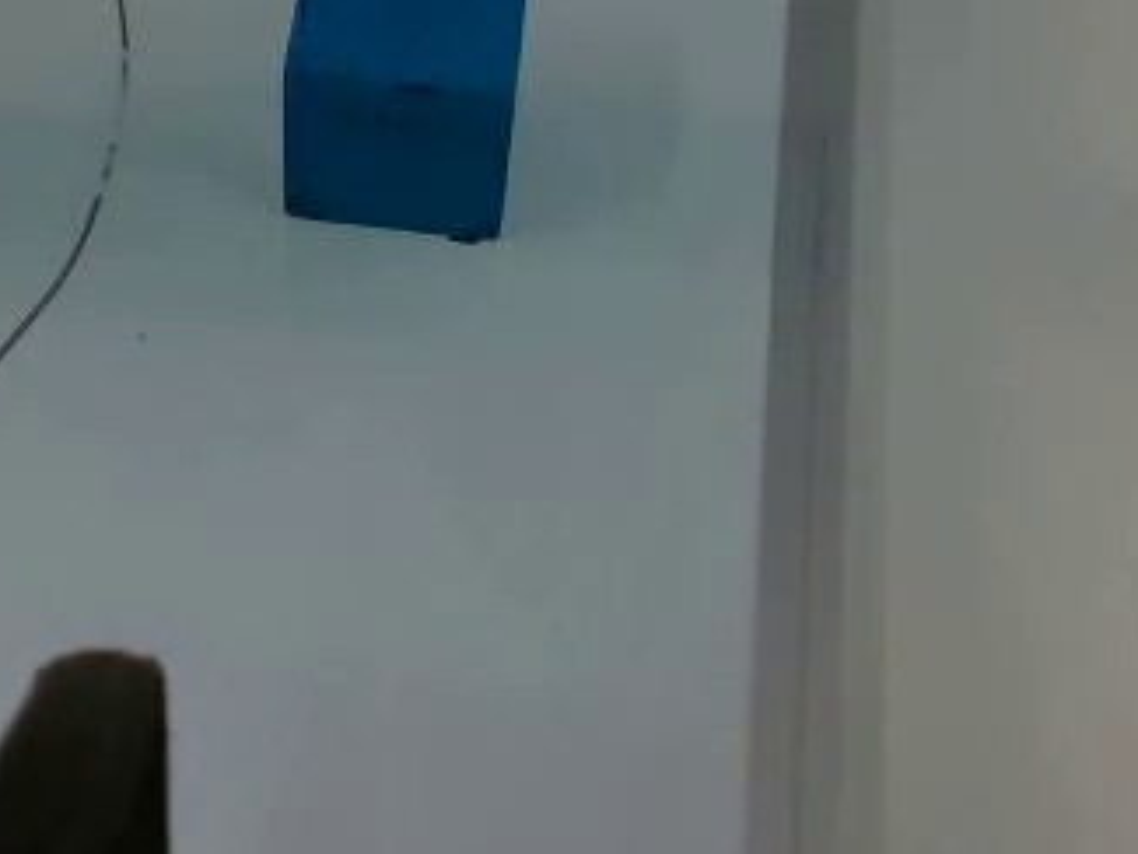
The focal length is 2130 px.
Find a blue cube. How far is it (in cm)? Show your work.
Location: (414, 8)
Edge pixels: (285, 66), (511, 90)
Size in pixels = sqrt((511 - 285)**2 + (90 - 66)**2) = 227 px
Physical size ~ 4.7 cm
Depth = focal length * physical size / size in pixels = 2130 * 4.7 / 227 = 44.1 cm
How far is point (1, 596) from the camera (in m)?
0.420
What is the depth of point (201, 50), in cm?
51.8
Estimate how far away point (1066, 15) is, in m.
0.516
